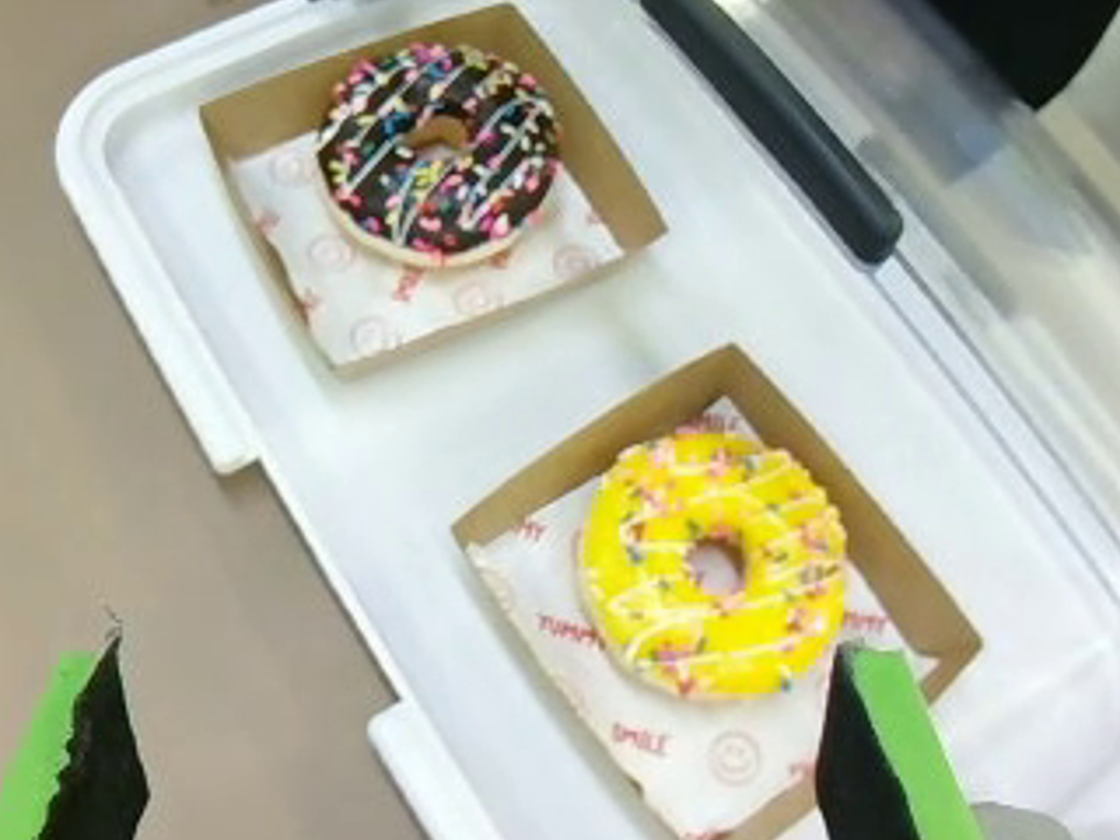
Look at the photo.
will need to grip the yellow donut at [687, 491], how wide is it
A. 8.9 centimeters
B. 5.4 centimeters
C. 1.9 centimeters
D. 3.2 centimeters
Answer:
A
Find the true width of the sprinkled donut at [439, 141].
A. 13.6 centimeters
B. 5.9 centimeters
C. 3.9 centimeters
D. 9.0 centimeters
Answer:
D
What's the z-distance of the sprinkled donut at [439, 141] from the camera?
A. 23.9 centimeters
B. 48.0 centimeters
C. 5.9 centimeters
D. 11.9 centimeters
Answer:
B
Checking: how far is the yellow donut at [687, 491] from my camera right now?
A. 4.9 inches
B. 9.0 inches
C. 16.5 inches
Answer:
C
